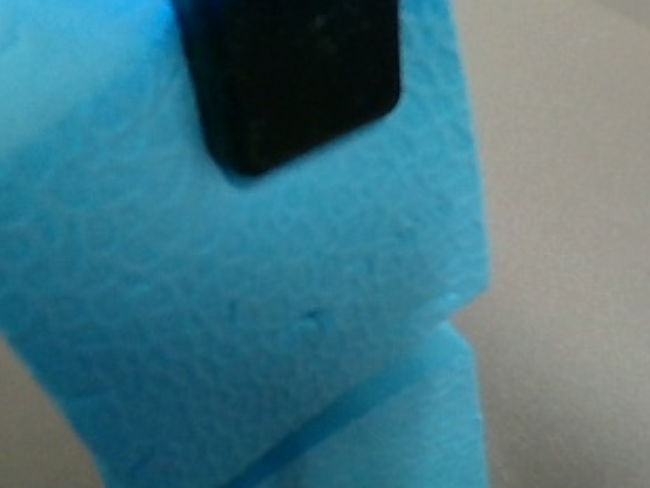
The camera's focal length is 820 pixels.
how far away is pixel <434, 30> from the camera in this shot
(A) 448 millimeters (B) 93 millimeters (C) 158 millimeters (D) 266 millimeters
B

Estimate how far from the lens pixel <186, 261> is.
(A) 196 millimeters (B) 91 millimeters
B

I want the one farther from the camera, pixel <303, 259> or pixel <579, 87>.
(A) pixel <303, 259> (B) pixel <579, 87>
B

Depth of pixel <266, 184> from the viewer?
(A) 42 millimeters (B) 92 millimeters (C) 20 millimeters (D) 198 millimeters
B

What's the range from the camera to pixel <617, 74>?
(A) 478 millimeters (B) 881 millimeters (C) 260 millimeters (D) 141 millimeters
C

